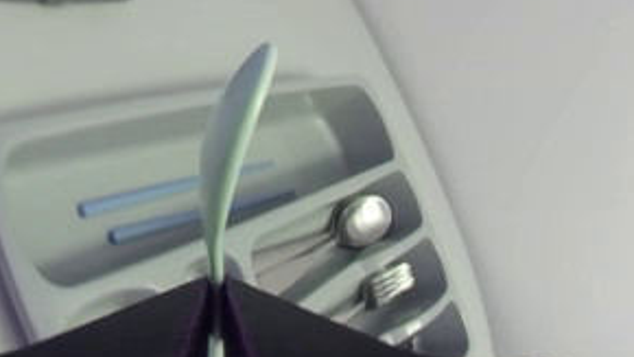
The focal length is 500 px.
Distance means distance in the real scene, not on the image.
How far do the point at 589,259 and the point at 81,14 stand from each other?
2.164ft

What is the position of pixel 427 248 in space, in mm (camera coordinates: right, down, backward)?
(102, 63, -443)

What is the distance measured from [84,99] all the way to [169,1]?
0.140 meters

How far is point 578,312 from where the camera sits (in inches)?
24.62

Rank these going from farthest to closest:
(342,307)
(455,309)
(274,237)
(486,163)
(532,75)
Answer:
(486,163) > (532,75) > (455,309) > (342,307) > (274,237)

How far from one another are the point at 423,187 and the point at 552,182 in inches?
7.28

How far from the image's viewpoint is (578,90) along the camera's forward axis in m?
0.580

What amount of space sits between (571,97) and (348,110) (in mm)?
336

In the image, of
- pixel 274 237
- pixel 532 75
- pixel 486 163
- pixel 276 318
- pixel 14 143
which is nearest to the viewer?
pixel 276 318

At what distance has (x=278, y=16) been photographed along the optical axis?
0.504m

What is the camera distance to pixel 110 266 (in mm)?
249

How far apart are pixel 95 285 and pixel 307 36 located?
1.319 ft

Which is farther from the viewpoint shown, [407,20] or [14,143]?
[407,20]

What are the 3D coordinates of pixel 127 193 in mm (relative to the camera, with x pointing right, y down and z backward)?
(-109, 9, -275)

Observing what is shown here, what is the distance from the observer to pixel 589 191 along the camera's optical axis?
1.955 ft

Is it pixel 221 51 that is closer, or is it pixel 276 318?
pixel 276 318

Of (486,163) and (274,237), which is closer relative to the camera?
(274,237)

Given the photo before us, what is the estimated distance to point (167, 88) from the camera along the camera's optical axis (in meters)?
0.336

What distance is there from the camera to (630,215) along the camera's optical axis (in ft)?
1.868

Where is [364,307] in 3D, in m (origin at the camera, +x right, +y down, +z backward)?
(0.042, 0.108, -0.411)

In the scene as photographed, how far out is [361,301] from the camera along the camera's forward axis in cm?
41.1

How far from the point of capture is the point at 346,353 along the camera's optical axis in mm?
63

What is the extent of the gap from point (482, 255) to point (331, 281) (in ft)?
1.321
